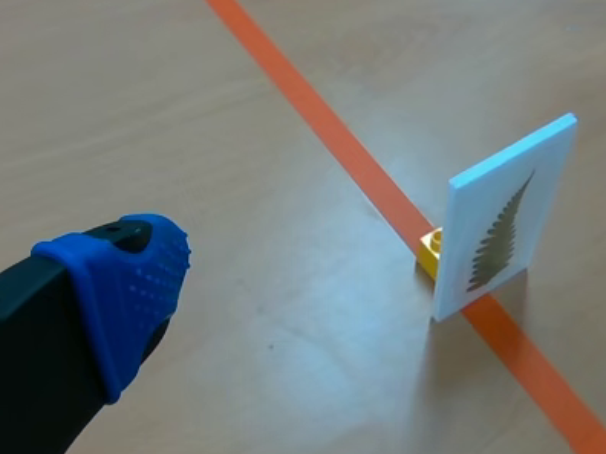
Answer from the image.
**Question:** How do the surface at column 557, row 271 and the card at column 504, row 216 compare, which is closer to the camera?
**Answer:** The card at column 504, row 216

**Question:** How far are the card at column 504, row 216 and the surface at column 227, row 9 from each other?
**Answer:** 284 mm

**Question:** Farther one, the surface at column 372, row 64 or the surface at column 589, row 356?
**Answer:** The surface at column 372, row 64

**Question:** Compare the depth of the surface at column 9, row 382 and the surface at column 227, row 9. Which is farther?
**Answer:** The surface at column 227, row 9

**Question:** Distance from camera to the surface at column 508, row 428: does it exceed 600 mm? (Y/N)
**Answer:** N

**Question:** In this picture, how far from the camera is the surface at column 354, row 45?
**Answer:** 420 mm

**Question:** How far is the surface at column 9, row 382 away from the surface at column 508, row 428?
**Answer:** 238 mm

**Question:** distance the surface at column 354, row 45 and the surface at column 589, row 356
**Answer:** 259 mm

